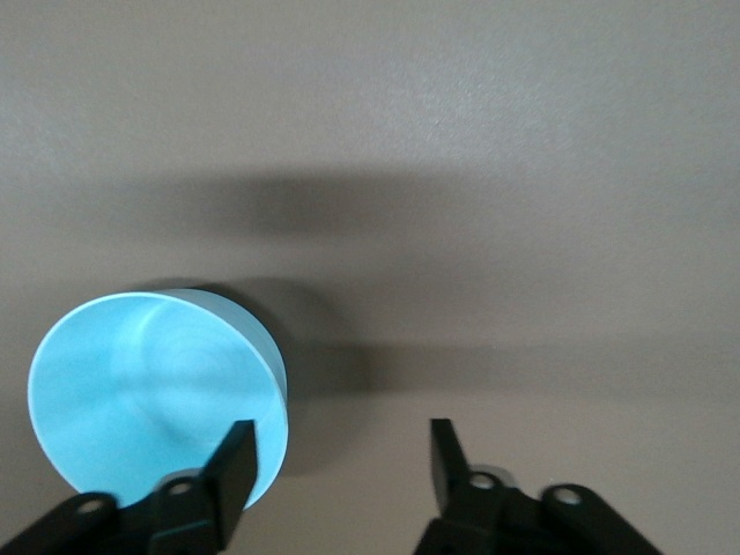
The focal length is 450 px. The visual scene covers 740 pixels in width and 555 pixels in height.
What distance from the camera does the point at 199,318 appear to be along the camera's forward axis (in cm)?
23.6

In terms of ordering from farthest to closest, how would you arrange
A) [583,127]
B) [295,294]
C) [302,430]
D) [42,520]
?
1. [302,430]
2. [295,294]
3. [583,127]
4. [42,520]

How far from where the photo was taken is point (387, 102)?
0.671 feet

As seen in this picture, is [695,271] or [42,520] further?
[695,271]

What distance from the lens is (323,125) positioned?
0.685 ft

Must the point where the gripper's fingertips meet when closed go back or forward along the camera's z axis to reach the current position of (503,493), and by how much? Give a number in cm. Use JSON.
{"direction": "back", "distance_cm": 5.4}

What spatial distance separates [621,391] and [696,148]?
12.4 cm

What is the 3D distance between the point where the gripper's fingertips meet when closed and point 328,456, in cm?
10.1

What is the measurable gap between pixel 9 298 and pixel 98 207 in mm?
76

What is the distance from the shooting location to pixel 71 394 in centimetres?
21.9

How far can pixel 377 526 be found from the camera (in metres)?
0.264

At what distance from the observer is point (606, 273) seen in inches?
8.61

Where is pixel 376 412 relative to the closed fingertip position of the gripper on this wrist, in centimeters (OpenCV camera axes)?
(1.3, 1.3, 8.2)

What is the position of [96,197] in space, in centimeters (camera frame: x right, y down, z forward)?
(-13.9, -4.1, 22.3)

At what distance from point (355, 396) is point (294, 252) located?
0.278 feet

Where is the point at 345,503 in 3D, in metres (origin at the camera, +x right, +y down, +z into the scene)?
(-0.016, 0.132, 0.261)

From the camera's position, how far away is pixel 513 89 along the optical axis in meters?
0.200

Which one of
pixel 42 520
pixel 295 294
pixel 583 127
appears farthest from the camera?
pixel 295 294

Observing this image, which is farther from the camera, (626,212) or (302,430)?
(302,430)

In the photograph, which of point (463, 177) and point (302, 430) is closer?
point (463, 177)

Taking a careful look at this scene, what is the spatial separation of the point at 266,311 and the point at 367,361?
2.33 inches

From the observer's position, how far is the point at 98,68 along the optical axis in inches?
8.16

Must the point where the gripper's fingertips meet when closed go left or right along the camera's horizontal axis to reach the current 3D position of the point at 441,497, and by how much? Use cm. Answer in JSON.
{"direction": "right", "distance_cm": 3.1}

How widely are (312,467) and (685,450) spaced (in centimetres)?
20.5

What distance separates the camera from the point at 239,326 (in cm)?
19.9

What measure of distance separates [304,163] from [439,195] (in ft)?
0.218

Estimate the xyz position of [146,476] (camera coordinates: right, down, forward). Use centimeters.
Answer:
(-12.0, 10.4, 23.4)
